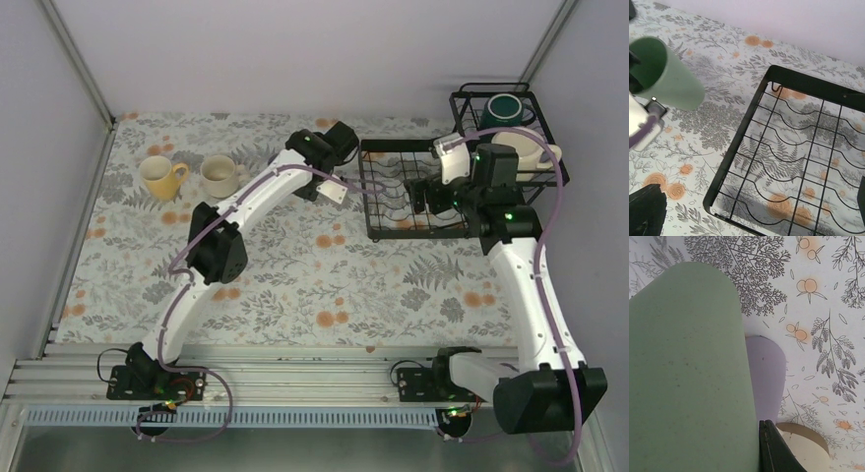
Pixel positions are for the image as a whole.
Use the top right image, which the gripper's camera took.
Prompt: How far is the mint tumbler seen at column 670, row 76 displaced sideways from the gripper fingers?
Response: left by 13.0 centimeters

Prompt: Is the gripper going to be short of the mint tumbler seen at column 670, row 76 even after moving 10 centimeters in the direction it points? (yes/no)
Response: yes

